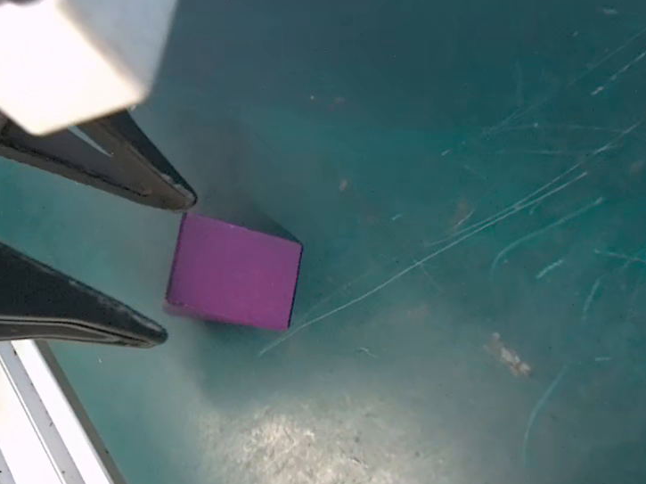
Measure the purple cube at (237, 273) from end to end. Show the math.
Real span ≈ 4.1 cm
Endpoints: (173, 261), (295, 285)
Span in the image = √((295 − 173)² + (285 − 261)²) = 124 px
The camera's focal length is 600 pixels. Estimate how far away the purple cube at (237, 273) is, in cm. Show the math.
Depth = focal length × real span ÷ span in the image = 600 × 4.1 ÷ 124 = 19.8 cm
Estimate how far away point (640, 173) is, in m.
0.161
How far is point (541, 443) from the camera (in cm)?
15.8
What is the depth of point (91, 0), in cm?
8.0
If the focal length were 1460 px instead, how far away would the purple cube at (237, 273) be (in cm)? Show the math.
Depth = focal length × real span ÷ span in the image = 1460 × 4.1 ÷ 124 = 48.3 cm
